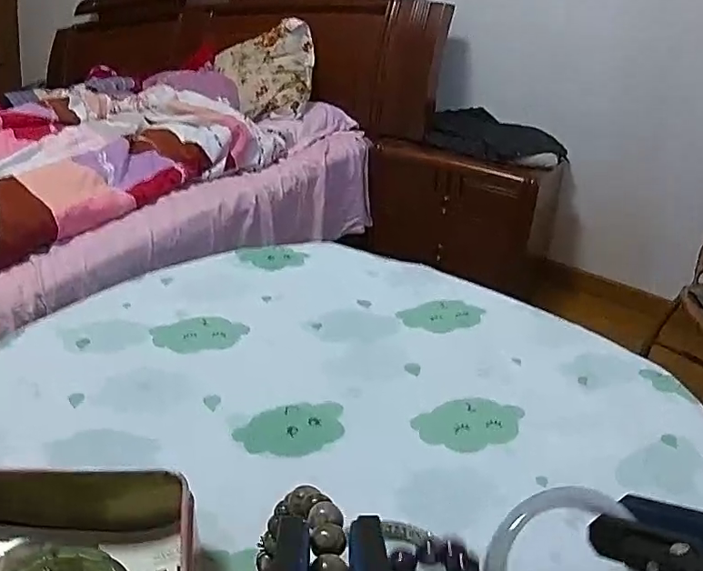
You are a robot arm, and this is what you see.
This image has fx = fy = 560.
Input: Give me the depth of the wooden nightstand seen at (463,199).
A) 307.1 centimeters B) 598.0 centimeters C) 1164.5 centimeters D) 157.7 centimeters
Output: D
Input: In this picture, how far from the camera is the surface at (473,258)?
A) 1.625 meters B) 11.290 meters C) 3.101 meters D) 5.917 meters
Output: A
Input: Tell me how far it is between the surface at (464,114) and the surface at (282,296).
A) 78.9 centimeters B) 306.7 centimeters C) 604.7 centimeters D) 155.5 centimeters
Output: D
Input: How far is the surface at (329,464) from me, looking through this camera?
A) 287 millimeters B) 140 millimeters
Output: A
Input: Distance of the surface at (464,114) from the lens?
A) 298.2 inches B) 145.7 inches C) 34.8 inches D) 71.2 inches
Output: D
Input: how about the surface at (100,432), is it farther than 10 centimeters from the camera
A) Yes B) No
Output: A
